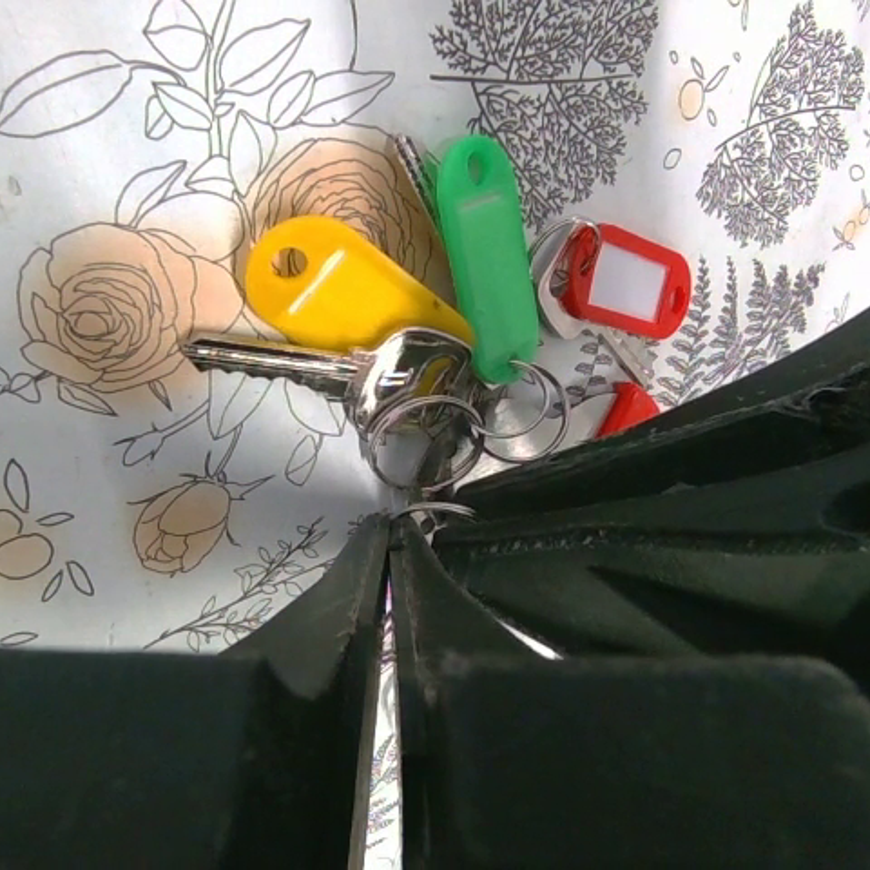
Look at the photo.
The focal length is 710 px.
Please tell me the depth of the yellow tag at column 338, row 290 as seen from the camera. 11.8 centimeters
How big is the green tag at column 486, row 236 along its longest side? 4.8 centimeters
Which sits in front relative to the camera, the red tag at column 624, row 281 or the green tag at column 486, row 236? the green tag
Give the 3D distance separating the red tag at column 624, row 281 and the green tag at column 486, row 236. 4.9 centimeters
